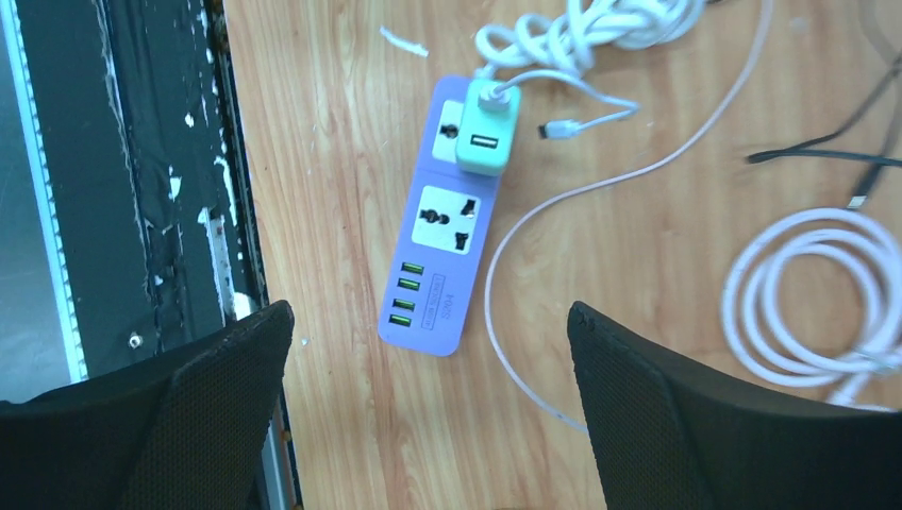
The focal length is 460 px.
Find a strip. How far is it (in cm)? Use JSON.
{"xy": [436, 266], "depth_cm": 26.3}
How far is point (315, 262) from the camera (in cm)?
29.5
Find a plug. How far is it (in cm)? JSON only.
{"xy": [488, 133], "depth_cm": 21.3}
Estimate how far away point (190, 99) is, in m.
0.291
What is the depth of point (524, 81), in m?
0.285
